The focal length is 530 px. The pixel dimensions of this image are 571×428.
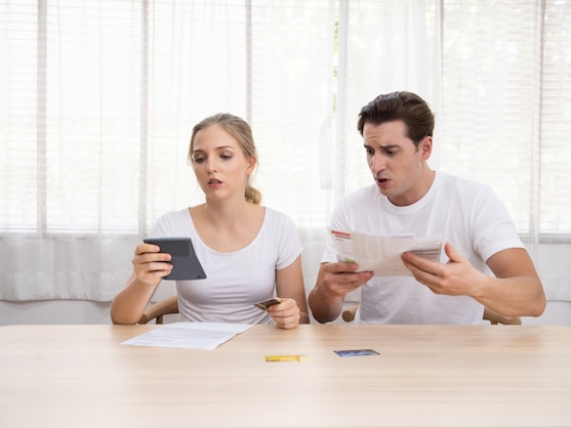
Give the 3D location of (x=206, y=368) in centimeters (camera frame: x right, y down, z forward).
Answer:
(-18, 35, 121)

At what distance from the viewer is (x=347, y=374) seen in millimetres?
1176

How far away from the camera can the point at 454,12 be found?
9.92 feet

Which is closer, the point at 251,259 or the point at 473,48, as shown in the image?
the point at 251,259

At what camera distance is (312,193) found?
9.97 feet

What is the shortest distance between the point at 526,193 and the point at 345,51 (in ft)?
4.31

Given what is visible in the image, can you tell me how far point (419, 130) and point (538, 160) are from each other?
139 centimetres

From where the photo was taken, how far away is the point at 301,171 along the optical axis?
120 inches

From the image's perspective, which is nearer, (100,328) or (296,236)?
(100,328)

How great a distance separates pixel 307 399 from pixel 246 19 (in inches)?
96.9

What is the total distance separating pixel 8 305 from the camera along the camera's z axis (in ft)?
9.90

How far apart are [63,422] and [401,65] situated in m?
2.62

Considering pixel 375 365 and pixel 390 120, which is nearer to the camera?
pixel 375 365

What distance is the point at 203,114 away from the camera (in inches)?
118

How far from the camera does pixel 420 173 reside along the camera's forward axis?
2028 millimetres

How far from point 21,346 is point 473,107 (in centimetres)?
259

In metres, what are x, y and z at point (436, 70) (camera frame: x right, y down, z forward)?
(0.85, -0.81, 2.99)

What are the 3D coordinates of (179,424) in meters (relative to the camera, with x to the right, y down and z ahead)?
(-0.18, 0.36, 0.90)

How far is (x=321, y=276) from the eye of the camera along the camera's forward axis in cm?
201

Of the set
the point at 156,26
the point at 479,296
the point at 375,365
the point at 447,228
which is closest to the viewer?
the point at 375,365

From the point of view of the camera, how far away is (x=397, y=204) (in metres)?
2.07

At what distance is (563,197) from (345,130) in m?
1.32

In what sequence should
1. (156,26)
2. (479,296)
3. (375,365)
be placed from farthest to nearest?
(156,26) → (479,296) → (375,365)
